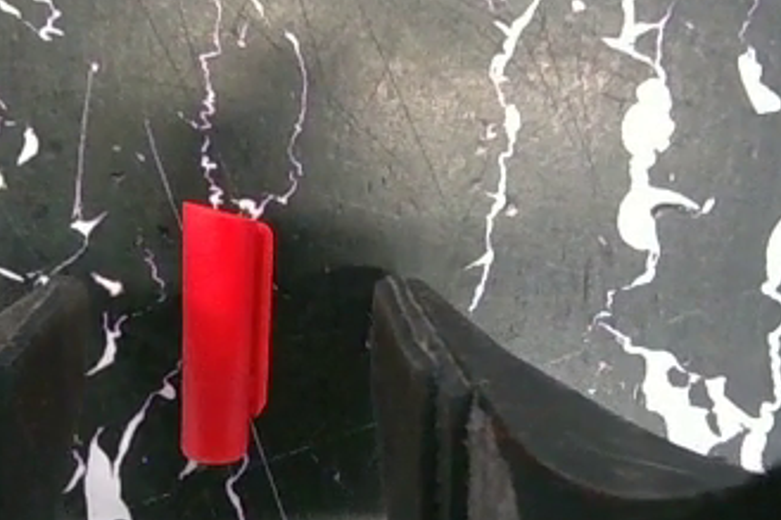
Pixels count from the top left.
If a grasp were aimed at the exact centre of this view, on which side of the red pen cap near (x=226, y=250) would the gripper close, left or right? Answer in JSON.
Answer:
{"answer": "right"}
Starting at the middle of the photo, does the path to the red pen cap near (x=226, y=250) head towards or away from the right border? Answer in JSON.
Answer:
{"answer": "away from"}
